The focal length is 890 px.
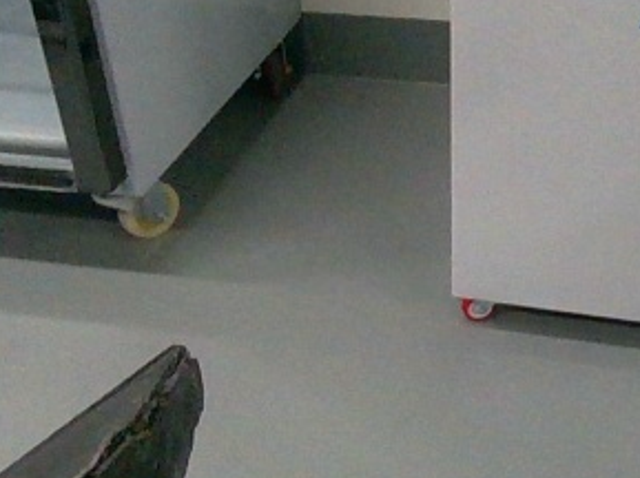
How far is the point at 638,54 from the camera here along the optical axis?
0.611 meters

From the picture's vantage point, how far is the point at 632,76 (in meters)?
0.619

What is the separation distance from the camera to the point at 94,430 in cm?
8.6

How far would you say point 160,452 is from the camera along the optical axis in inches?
3.64

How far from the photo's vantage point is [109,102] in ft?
2.771

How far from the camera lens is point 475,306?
835mm

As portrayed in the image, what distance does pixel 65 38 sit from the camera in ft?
2.627

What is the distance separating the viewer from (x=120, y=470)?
3.36 inches
